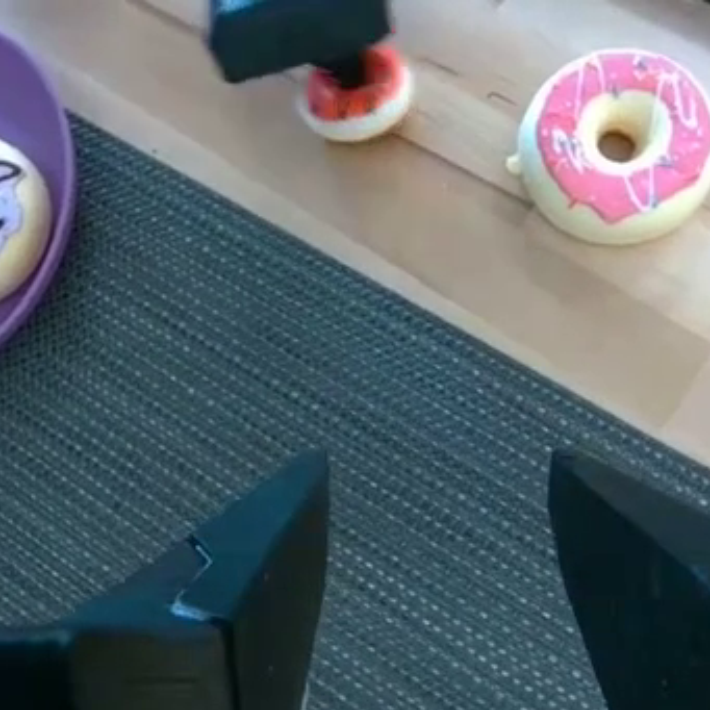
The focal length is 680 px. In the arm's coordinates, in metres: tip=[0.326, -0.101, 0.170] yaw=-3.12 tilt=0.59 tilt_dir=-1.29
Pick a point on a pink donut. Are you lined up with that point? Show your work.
Pink donut: at (621, 136)
Where the gripper would land: (487, 505)
Offset right in the image ≈ 0.063 m
Offset up in the image ≈ 0.159 m
Image right, in the arm's axes = (cos(yaw), sin(yaw)) = (cos(-3.12), sin(-3.12)) = (-1.000, -0.022)
Image up, in the arm's axes = (-sin(yaw), cos(yaw)) = (0.022, -1.000)
Move = offset right · image right + offset up · image up = 0.063 · (-1.000, -0.022) + 0.159 · (0.022, -1.000) = (-0.060, -0.160) m
Target = tip + move = (0.326, -0.101) + (-0.060, -0.160) = (0.266, -0.261) m
Distance to move = √((-0.060)² + (-0.160)²) = 0.171 m
Lined up (within 0.02 m)? 0.171 ≥ 0.02, so no
